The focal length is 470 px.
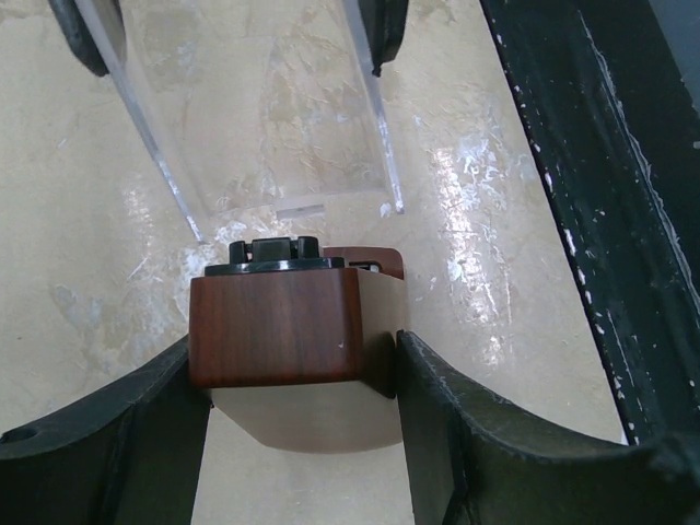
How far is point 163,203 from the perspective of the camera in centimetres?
31.8

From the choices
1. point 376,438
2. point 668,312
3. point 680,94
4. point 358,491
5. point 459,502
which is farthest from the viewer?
point 680,94

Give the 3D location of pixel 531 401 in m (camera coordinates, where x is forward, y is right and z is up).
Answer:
(0.288, 0.109, -0.085)

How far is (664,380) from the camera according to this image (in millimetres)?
288

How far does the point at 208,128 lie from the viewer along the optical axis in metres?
0.333

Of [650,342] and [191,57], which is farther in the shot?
[191,57]

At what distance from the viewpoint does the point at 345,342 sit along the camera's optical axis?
0.098m

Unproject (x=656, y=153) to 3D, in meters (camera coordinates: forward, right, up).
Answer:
(0.320, 0.204, 0.073)

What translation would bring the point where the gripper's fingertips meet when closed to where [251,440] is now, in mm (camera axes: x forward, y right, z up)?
(134, -46, -82)

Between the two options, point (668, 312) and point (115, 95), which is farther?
point (115, 95)

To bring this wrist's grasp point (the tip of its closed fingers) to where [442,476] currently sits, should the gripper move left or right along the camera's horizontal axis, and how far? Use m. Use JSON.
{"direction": "right", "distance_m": 0.032}

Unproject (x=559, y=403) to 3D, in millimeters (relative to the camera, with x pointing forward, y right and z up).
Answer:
(288, 126, -85)

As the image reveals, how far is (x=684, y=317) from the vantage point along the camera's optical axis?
29.6cm

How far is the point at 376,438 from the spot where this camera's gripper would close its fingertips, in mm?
46

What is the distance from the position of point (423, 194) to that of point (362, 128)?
0.212 feet

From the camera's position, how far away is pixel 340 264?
106 millimetres

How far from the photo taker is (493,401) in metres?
0.092

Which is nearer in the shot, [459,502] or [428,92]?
[459,502]

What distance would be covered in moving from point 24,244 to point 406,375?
0.305 metres

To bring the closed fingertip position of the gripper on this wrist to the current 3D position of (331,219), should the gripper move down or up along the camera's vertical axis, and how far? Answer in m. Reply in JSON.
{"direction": "up", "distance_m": 0.054}

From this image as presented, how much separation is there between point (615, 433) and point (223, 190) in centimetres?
29.0

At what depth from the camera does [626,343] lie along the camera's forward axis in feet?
0.965

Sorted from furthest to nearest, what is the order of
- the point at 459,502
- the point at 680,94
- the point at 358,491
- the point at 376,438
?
the point at 680,94
the point at 358,491
the point at 376,438
the point at 459,502

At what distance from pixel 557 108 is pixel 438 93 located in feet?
0.272

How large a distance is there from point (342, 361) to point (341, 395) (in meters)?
0.014

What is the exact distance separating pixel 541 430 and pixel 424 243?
0.784ft

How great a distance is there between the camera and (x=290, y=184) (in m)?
0.322
